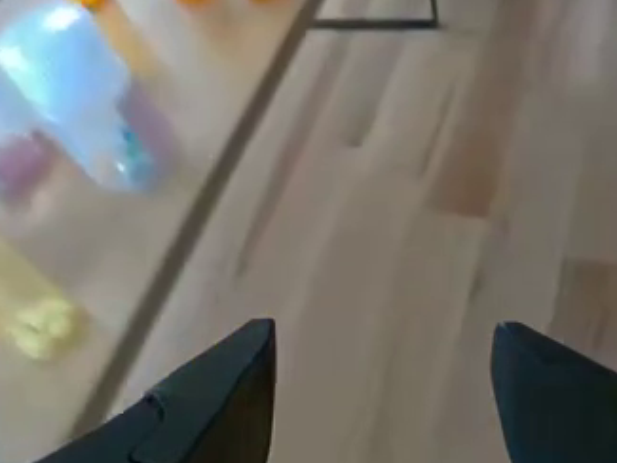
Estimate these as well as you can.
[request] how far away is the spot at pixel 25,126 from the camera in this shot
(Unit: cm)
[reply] Roughly 23.5 cm.
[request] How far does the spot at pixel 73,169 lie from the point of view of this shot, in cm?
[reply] Roughly 24.7 cm.
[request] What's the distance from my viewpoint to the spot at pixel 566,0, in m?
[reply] That's 0.443 m.
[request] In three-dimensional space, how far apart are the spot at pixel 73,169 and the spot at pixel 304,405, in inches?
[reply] approx 6.4 in
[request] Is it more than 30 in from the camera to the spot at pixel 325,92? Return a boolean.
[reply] False
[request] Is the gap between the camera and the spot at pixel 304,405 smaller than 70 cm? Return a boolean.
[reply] True
